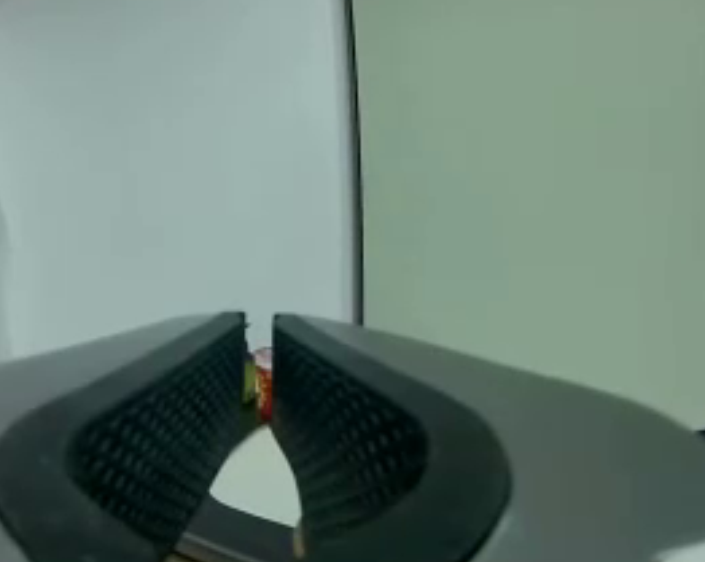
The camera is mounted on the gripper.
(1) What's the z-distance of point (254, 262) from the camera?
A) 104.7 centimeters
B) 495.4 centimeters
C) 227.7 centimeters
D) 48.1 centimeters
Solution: A)
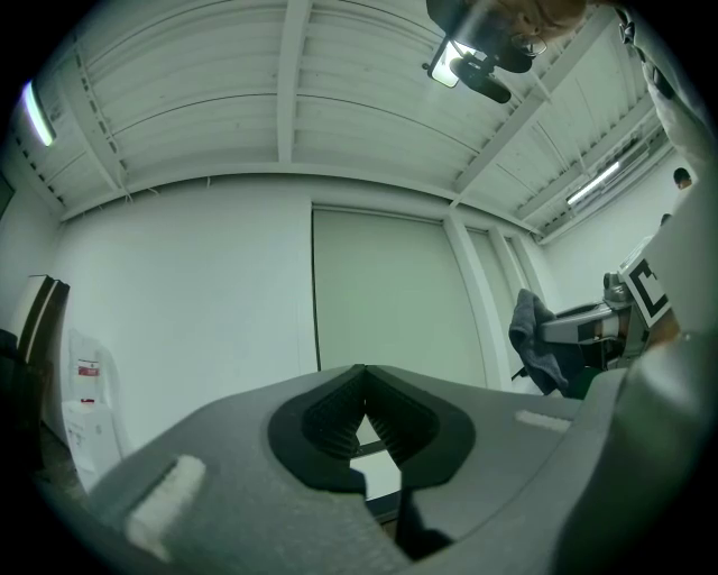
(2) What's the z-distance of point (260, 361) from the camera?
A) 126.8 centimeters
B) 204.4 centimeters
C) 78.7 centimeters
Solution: C)
